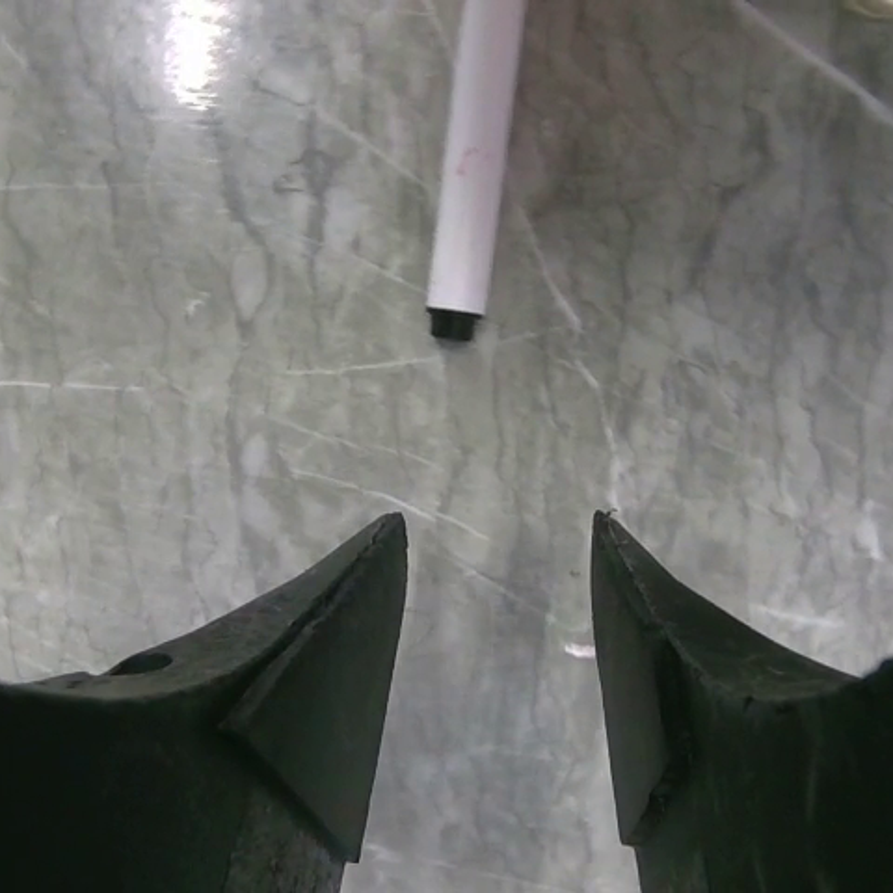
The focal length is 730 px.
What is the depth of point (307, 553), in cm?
17.6
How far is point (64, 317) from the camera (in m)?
0.16
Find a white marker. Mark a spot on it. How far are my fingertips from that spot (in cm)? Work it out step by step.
Where the fingertips would meet: at (494, 533), depth ≈ 14.9 cm
White marker: at (479, 116), depth ≈ 16.1 cm
Forward = object depth - fingertip depth = 16.1 - 14.9 = 1.2 cm
Right of the fingertips ≈ -0.4 cm
Down from the fingertips ≈ -9.1 cm
Total distance = √(forward² + right² + down²) = √(1.2² + (-0.4)² + (-9.1)²) = 9.2 cm
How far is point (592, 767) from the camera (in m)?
0.20
